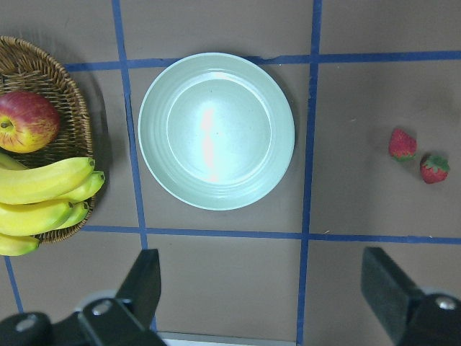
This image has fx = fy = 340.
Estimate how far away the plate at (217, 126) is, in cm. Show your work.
Real size ≈ 20.1 cm
Opposite edges: (216, 52), (216, 210)
Size in pixels = 210 - 52 = 158 px
Distance = focal length × real size / size in pixels = 340 × 20.1 / 158 = 43.3 cm
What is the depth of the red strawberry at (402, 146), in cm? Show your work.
Real size ≈ 3.3 cm
Opposite edges: (398, 161), (406, 134)
Size in pixels = √((406 - 398)² + (161 - 134)²) = 28 px
Distance = focal length × real size / size in pixels = 340 × 3.3 / 28 = 40.1 cm
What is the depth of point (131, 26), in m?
0.414
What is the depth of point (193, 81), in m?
0.414
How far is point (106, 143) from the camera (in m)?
0.465
